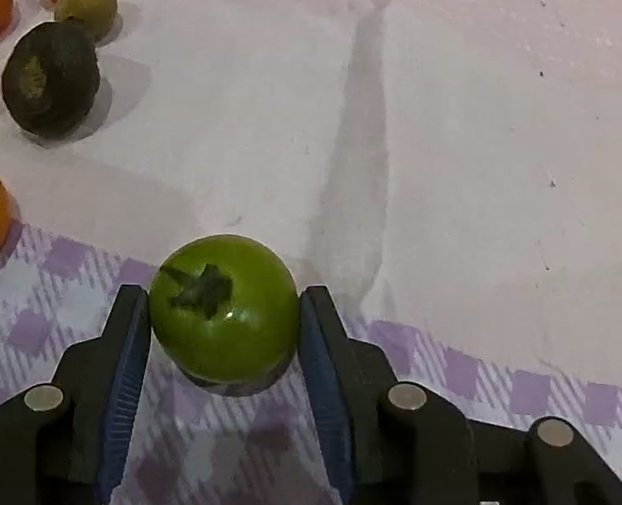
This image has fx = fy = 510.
- distance camera to point (261, 259) (centimetres): 11.4
- point-to-point distance point (177, 71)–point (541, 194) (centimetres): 13.6
- direct distance point (236, 231)–point (168, 126) (centimetres): 4.6
- true distance point (15, 134) to point (261, 259) (centimetres): 11.4
- point (15, 134) range from camera (centimetres): 16.0
- less depth (point (365, 65) vs point (236, 231)): point (236, 231)
- camera range to point (541, 194) (centimetres): 16.0
